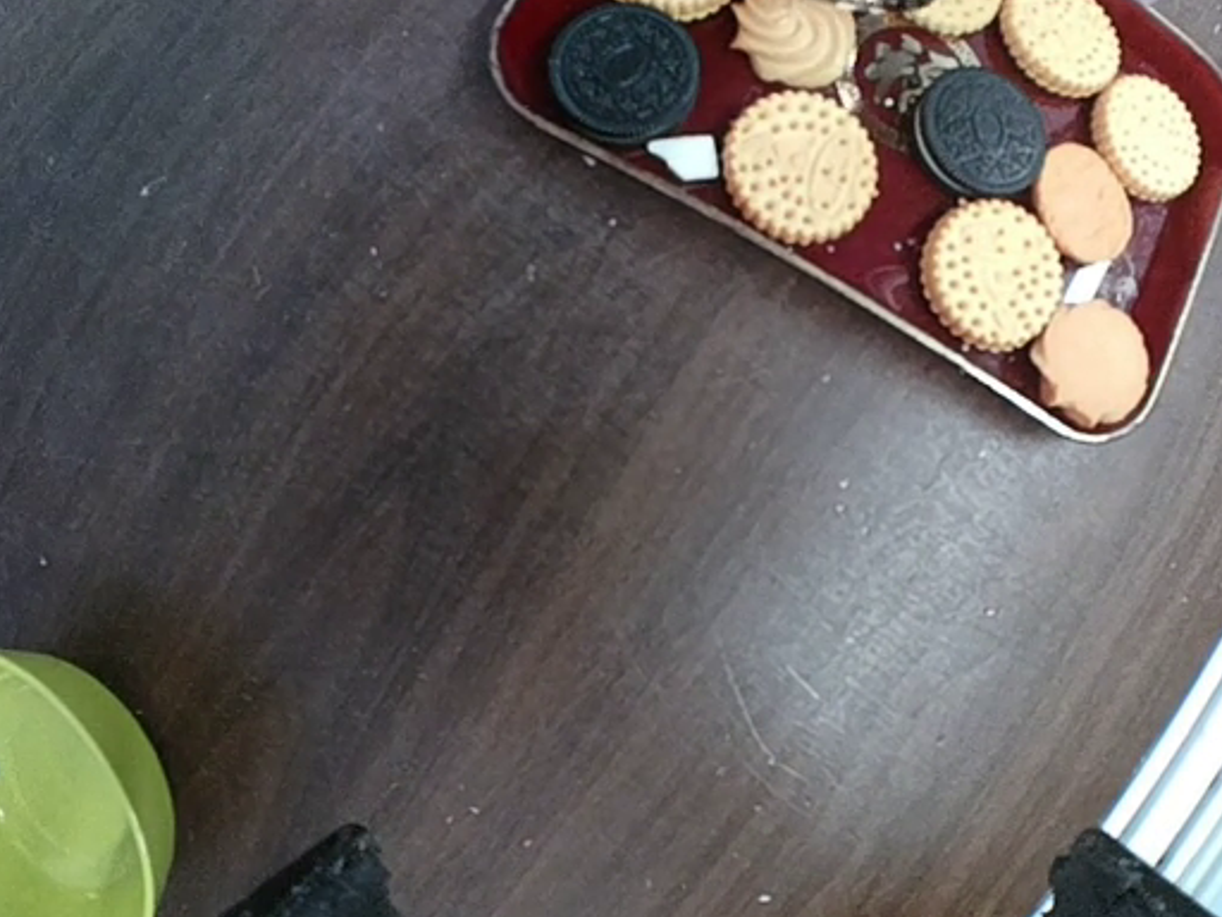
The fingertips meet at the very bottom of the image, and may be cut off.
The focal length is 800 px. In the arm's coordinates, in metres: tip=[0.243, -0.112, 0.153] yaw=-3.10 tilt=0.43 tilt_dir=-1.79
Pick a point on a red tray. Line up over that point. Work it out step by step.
Red tray: pixel (869, 266)
Spot straight below the gripper: (665, 643)
Gap right in the image ≈ 0.062 m
Gap up in the image ≈ 0.116 m
Image right, in the arm's axes = (cos(yaw), sin(yaw)) = (cos(-3.10), sin(-3.10)) = (-0.999, -0.042)
Image up, in the arm's axes = (-sin(yaw), cos(yaw)) = (0.042, -0.999)
Move = gap right × image right + gap up × image up = 0.062 × (-0.999, -0.042) + 0.116 × (0.042, -0.999) = (-0.057, -0.118) m
Target = tip + move = (0.243, -0.112) + (-0.057, -0.118) = (0.186, -0.230) m
Length of the move = √((-0.057)² + (-0.118)²) = 0.131 m
Lined up to begin with (within 0.02 m)? 0.131 ≥ 0.02, so no
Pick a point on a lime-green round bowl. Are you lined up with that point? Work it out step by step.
Lime-green round bowl: pixel (53, 827)
Spot straight below the gripper: (665, 643)
Gap right in the image ≈ -0.221 m
Gap up in the image ≈ -0.073 m
Image right, in the arm's axes = (cos(yaw), sin(yaw)) = (cos(-3.10), sin(-3.10)) = (-0.999, -0.042)
Image up, in the arm's axes = (-sin(yaw), cos(yaw)) = (0.042, -0.999)
Move = gap right × image right + gap up × image up = -0.221 × (-0.999, -0.042) + (-0.073) × (0.042, -0.999) = (0.218, 0.082) m
Target = tip + move = (0.243, -0.112) + (0.218, 0.082) = (0.461, -0.030) m
Length of the move = √(0.218² + 0.082²) = 0.233 m
Lined up (within 0.02 m)? 0.233 ≥ 0.02, so no
